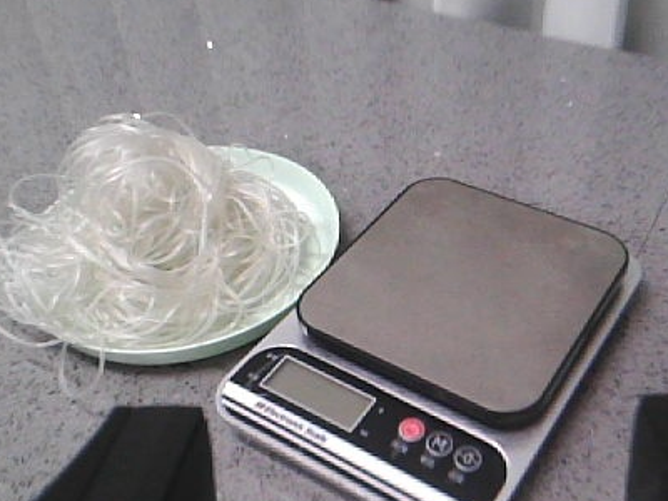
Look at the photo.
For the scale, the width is 14 cm.
